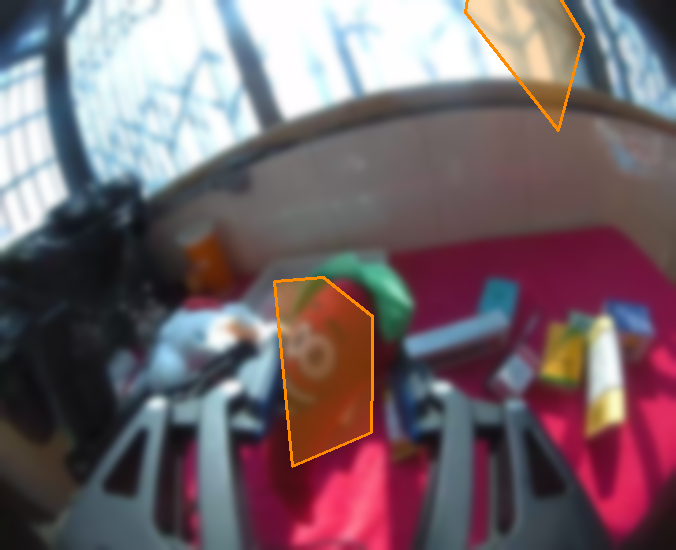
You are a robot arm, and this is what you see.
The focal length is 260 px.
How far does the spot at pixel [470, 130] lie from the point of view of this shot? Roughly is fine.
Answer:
348 millimeters.
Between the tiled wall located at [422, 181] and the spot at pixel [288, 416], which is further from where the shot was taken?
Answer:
The tiled wall located at [422, 181].
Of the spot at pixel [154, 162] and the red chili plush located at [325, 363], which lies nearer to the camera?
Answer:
The red chili plush located at [325, 363].
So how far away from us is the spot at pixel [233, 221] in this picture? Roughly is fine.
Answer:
539 millimeters.
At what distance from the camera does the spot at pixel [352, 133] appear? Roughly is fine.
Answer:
396 millimeters.
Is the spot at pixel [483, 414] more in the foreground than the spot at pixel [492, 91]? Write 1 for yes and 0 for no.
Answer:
1
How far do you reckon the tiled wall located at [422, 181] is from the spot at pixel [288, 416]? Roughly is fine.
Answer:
435 millimeters.
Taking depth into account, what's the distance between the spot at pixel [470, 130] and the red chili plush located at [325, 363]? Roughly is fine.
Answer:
447 millimeters.
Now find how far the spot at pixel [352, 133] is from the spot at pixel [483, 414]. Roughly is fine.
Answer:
440 millimeters.
